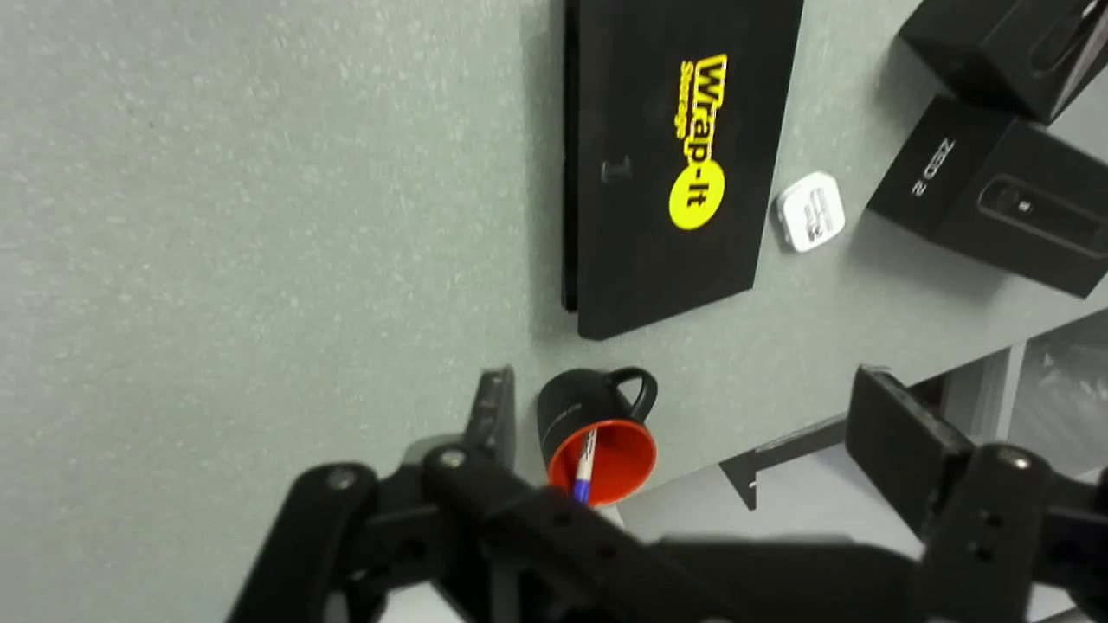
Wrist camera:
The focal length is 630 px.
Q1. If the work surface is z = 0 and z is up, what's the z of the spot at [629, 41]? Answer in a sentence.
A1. The spot at [629, 41] is 2.3 inches above the work surface.

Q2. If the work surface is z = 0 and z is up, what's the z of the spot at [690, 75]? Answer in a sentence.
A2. Measured up from the work surface, the spot at [690, 75] is at 2.0 inches.

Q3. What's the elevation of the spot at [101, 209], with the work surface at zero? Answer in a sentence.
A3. The spot at [101, 209] is 0.0 inches above the work surface.

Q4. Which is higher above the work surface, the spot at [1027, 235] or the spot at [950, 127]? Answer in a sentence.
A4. Of the spot at [1027, 235] and the spot at [950, 127], the spot at [1027, 235] is higher.

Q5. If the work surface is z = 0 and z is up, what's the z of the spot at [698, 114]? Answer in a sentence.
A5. Relative to the work surface, the height of the spot at [698, 114] is 1.9 inches.

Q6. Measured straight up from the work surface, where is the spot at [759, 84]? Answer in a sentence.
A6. Measured up from the work surface, the spot at [759, 84] is at 1.6 inches.

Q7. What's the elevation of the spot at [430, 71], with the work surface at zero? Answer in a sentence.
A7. Measured up from the work surface, the spot at [430, 71] is at 0.0 inches.

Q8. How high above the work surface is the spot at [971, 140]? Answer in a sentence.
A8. The spot at [971, 140] is 2.3 inches above the work surface.

